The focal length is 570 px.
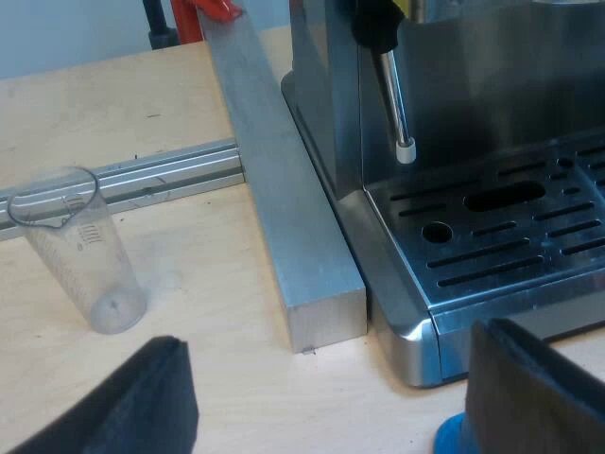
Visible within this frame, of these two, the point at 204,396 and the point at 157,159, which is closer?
the point at 204,396

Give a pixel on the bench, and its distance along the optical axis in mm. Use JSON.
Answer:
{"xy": [189, 284], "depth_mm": 428}

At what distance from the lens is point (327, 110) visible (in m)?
0.38

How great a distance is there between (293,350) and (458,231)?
13.1cm

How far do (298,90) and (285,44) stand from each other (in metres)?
0.23

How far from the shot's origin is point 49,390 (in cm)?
37.4

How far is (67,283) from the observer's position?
36.0 cm

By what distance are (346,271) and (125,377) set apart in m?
0.26

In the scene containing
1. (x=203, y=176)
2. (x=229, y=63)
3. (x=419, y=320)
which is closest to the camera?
(x=419, y=320)

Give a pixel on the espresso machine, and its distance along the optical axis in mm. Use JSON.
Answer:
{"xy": [491, 104], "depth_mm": 384}

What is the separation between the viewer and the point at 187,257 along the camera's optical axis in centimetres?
44.7

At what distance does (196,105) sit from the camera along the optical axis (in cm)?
60.8

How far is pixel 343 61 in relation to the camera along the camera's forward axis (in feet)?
1.10

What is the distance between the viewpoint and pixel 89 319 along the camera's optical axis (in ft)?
1.29

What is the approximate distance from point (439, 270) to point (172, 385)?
256 mm

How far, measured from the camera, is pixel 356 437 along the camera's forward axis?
334 millimetres

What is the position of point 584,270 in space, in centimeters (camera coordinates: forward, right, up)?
(33.7, 16.0, -1.7)

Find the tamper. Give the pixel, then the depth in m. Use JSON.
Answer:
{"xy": [454, 440], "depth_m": 0.312}

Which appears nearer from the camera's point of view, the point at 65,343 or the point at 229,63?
the point at 65,343

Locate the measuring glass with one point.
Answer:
(80, 251)

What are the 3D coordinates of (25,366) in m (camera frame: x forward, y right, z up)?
(0.388, -0.191, -0.084)
